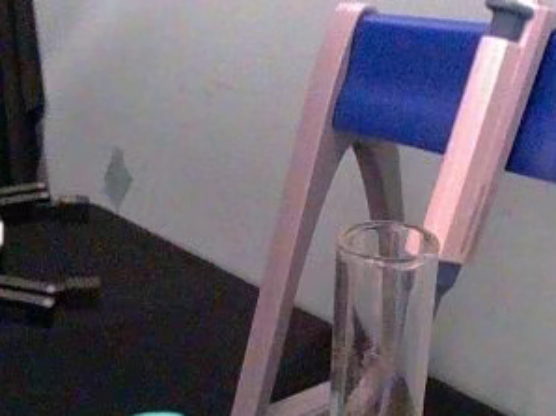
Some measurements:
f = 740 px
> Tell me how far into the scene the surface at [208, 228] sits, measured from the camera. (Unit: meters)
0.777 m
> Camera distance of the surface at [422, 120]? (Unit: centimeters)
37.5 cm
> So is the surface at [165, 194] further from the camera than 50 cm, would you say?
Yes
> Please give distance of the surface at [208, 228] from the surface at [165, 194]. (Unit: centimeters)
8.4 cm
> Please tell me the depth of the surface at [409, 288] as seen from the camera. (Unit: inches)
4.4 in
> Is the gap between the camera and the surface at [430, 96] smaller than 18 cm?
No
